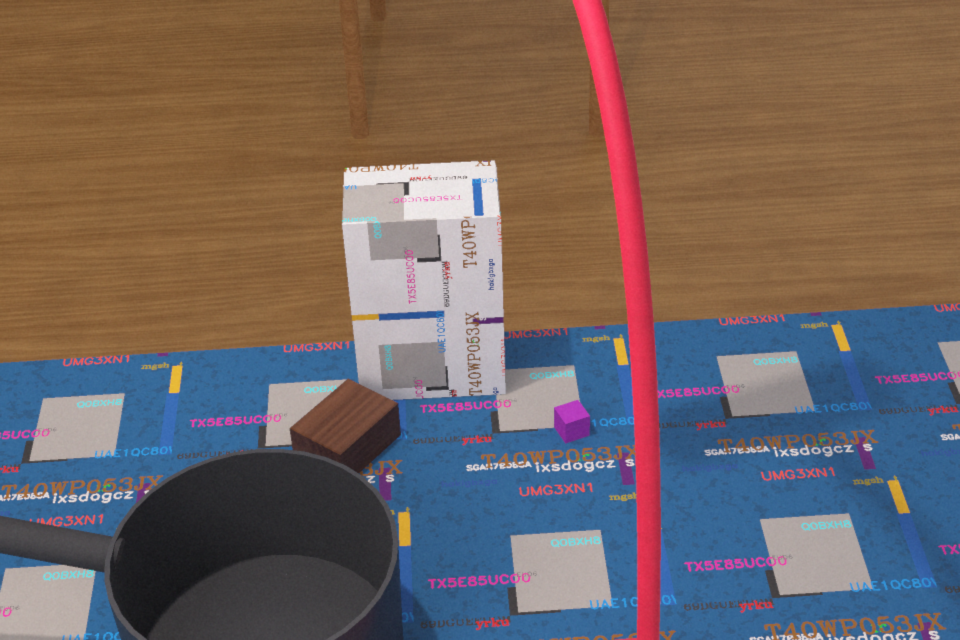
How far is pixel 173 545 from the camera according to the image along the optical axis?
100.8cm

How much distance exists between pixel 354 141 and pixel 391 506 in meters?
1.542

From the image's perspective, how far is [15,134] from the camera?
261.5cm

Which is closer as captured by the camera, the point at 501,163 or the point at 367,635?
the point at 367,635

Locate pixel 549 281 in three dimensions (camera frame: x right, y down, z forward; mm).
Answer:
(98, -54, 2276)

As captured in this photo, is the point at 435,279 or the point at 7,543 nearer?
the point at 7,543

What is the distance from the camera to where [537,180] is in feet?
8.103

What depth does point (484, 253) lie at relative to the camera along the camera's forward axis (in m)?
1.090

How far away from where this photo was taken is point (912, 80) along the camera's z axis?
2.660 m

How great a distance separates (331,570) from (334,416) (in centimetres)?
11.9

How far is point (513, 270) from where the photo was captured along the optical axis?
2.298 m

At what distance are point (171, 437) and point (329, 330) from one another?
106.1 centimetres

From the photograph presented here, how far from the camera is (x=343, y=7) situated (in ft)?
7.958

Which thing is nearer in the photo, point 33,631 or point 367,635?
point 367,635

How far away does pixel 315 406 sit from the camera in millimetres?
1122

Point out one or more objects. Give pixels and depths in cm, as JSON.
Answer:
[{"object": "block", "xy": [571, 421], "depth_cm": 112.1}]

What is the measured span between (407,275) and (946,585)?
0.406 meters

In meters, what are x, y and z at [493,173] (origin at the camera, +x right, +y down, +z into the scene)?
(0.009, -0.101, 1.109)
